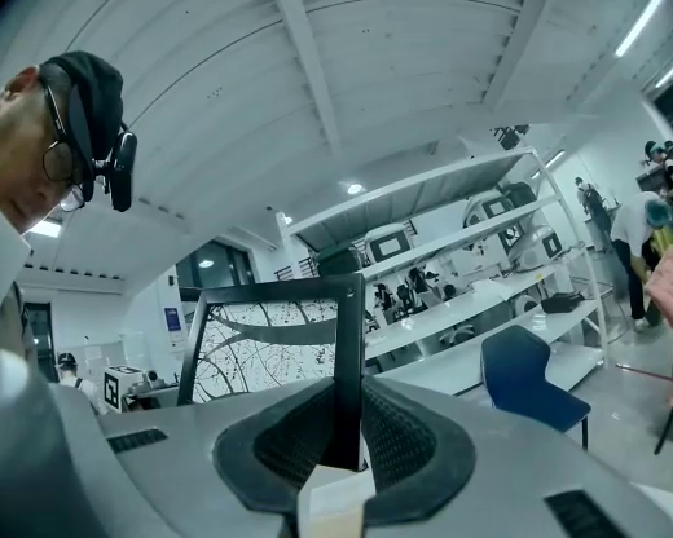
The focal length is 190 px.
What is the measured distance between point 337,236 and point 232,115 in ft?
4.298

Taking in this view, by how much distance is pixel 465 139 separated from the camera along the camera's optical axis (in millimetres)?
1692

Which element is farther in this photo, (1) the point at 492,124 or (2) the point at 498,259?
(2) the point at 498,259

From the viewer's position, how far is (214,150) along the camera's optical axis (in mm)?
1463

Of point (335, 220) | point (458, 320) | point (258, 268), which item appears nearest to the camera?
point (458, 320)

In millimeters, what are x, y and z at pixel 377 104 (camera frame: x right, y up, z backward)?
(361, 1588, -1540)

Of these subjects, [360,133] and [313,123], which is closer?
[313,123]

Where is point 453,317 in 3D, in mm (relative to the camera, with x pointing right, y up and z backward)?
(643, -263, -941)

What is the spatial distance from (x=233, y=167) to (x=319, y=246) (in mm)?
1212

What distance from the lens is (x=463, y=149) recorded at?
543.0 cm

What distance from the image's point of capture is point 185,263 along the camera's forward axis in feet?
14.789

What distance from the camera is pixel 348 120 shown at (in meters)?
1.676

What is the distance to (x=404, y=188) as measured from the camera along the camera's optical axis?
112.3 cm

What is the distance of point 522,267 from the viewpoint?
3.573 feet

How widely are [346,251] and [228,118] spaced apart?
1431 millimetres

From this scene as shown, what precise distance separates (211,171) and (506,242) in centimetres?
474.7

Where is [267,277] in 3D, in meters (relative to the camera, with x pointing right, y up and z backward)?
(-2.841, -0.326, -7.788)

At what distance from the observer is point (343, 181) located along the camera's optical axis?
19.814 feet

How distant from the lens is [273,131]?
153.6cm

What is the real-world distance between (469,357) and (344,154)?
85.19 inches

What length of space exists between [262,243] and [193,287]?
3817 mm

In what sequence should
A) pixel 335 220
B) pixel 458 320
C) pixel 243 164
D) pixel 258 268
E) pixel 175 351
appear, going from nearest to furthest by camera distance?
pixel 458 320 → pixel 335 220 → pixel 243 164 → pixel 175 351 → pixel 258 268
